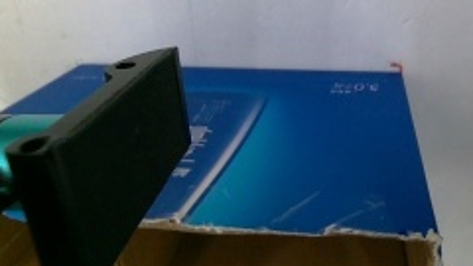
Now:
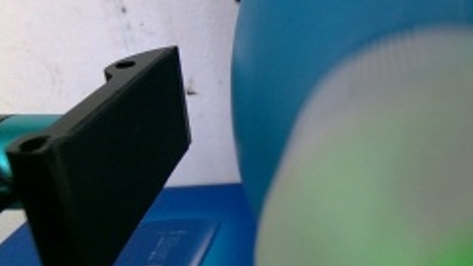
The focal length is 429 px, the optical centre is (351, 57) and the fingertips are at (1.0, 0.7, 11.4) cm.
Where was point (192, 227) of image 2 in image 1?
[236, 99]
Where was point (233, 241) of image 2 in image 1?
[283, 114]
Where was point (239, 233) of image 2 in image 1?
[290, 108]
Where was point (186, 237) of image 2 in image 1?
[231, 106]
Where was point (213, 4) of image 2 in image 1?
out of view
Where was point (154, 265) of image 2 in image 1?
[200, 125]
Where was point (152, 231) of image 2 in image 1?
[194, 100]
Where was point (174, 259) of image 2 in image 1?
[221, 123]
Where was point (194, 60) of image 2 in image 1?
out of view
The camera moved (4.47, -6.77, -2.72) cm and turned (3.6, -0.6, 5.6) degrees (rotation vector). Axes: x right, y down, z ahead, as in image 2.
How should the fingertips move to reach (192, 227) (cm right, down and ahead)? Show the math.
In image 1: (236, 99)
Lens distortion: small
Without the rotation = (236, 99) rotated by (-3.6, 0.6, -5.6) degrees = (246, 137)
Shift in y = 137 - 227 = -90 px
Pixels from centre = 137 - 57 = 80 px
Depth = (focal length × move down - pixels from centre × move ahead) / shift = (429 × (-6.77) - 80 × (-2.72)) / (-90) = (-2904.33 - (-217.6)) / (-90) = -2686.73 / (-90) = 29.9 cm
Right of the camera = (x - centre x) × depth / focal length = (192 - 351) × 29.9 / 429 = -11.1 cm
Down from the camera = (y - centre y) × depth / focal length = (227 - 57) × 29.9 / 429 = 11.8 cm
From the fingertips = (right, down, depth) - fingertips = (-11.1, 11.8, 29.9) - (1.0, 0.7, 11.4) = (-12.1, 11.1, 18.5) cm
Between the fingers? no
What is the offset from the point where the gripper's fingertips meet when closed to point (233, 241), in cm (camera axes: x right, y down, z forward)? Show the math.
In image 1: (283, 114)
Lens distortion: small
Without the rotation = (283, 114) rotated by (-3.6, 0.6, -5.6) degrees = (294, 148)
Shift in y = 148 - 241 = -93 px
Pixels from centre = 148 - 57 = 91 px
Depth = (focal length × move down - pixels from centre × move ahead) / shift = (429 × (-6.77) - 91 × (-2.72)) / (-93) = (-2904.33 - (-247.52)) / (-93) = -2656.81 / (-93) = 28.6 cm
Right of the camera = (x - centre x) × depth / focal length = (233 - 351) × 28.6 / 429 = -7.9 cm
Down from the camera = (y - centre y) × depth / focal length = (241 - 57) × 28.6 / 429 = 12.3 cm
From the fingertips = (right, down, depth) - fingertips = (-7.9, 12.3, 28.6) - (1.0, 0.7, 11.4) = (-8.9, 11.6, 17.2) cm
Between the fingers? no
